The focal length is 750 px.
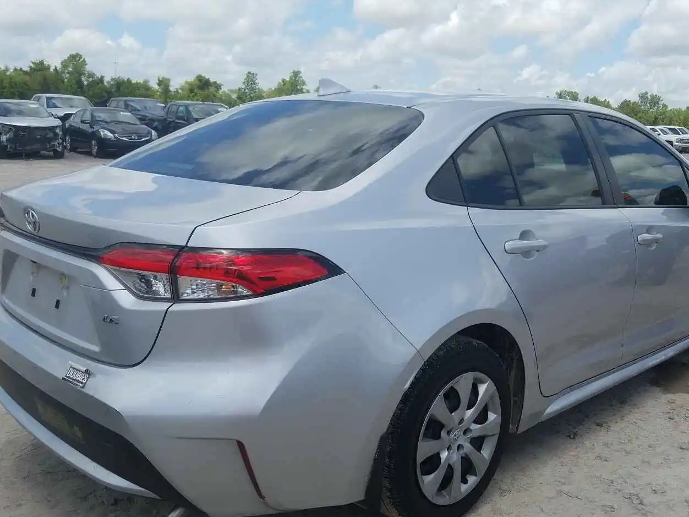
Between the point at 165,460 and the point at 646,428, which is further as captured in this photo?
the point at 646,428

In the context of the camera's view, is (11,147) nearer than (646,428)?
No

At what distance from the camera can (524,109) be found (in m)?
3.31

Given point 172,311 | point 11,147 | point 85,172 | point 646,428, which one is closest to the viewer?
point 172,311

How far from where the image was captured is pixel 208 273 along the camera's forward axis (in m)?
2.20

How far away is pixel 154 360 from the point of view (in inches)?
88.4

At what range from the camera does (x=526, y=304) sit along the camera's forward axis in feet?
9.57

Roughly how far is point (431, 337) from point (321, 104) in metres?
1.30

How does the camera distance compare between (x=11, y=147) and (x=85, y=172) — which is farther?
(x=11, y=147)

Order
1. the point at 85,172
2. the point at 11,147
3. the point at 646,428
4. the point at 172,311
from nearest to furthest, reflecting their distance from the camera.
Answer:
the point at 172,311, the point at 85,172, the point at 646,428, the point at 11,147

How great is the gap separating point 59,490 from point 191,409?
49.7 inches

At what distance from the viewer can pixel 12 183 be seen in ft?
47.2

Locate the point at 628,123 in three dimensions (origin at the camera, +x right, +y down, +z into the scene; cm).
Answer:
(150, -72, 392)

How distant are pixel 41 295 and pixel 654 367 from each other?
364cm

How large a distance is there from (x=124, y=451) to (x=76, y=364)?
34 cm

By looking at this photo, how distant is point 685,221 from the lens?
397 centimetres

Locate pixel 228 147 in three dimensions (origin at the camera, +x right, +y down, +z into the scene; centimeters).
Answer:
(-46, -44, 304)

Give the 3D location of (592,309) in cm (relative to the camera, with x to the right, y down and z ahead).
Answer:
(111, 23, 329)

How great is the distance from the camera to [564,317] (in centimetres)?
314

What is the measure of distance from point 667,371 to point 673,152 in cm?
138

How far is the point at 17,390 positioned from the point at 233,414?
1024 millimetres

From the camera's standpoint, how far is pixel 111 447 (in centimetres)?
230

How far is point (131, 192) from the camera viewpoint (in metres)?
2.60
